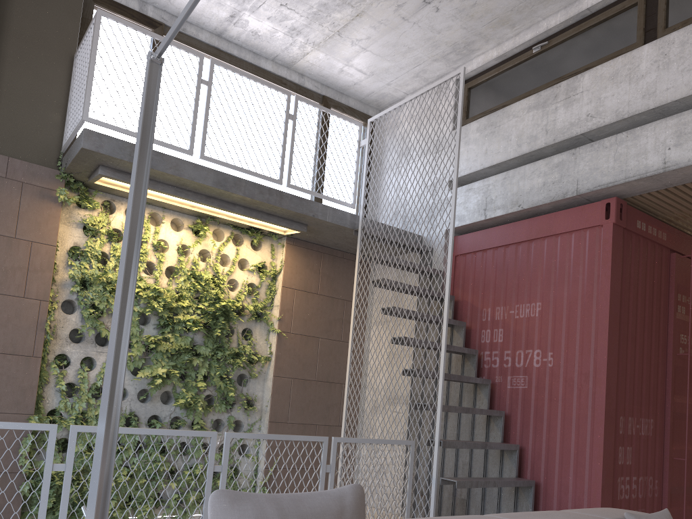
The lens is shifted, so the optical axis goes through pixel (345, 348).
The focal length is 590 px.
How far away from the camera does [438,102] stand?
6858 mm

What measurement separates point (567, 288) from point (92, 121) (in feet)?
13.9

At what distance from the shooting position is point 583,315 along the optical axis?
5.14 meters

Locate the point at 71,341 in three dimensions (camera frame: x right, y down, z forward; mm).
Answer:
(-2625, -69, 5676)

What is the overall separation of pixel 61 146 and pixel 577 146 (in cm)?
473

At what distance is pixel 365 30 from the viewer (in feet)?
20.2

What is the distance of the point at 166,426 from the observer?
5995 mm

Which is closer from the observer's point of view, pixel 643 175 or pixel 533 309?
pixel 643 175

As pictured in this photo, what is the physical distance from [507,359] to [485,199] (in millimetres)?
1667

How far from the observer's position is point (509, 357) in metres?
5.72

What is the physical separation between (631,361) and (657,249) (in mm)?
1150

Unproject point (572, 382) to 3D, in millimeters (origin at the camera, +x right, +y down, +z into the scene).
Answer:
(1964, 295, 5133)

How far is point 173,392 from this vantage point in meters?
6.03

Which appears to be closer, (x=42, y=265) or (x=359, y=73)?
(x=42, y=265)

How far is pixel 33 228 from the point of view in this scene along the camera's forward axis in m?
5.21

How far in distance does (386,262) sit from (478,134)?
1679 millimetres

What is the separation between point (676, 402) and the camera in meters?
5.51

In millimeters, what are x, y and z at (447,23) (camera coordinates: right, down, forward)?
(1011, -3250, 5929)

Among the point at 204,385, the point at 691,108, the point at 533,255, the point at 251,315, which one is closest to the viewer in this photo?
the point at 691,108

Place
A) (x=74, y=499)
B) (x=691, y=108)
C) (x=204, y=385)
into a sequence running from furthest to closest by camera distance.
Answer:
(x=204, y=385), (x=74, y=499), (x=691, y=108)

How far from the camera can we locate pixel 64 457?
17.8 feet

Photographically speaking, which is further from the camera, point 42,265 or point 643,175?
point 42,265

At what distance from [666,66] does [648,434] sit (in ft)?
10.1
